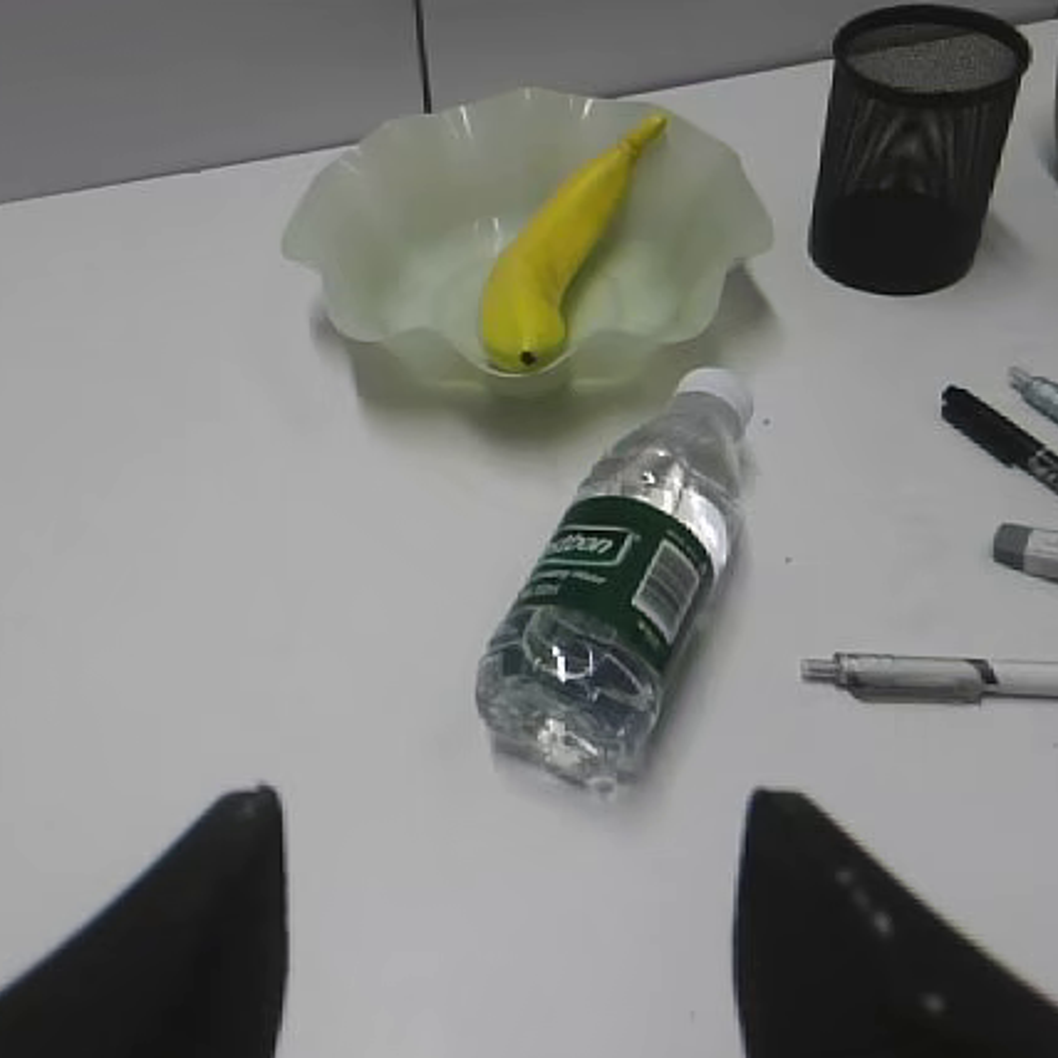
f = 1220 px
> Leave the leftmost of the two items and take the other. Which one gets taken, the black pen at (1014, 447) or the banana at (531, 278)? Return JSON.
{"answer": "the black pen"}
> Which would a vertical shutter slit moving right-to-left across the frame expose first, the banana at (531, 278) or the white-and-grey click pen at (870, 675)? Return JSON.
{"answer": "the white-and-grey click pen"}
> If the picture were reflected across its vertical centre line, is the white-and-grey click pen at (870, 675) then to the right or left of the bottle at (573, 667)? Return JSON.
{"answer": "left"}
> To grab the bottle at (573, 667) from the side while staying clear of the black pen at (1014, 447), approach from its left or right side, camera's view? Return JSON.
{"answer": "left"}
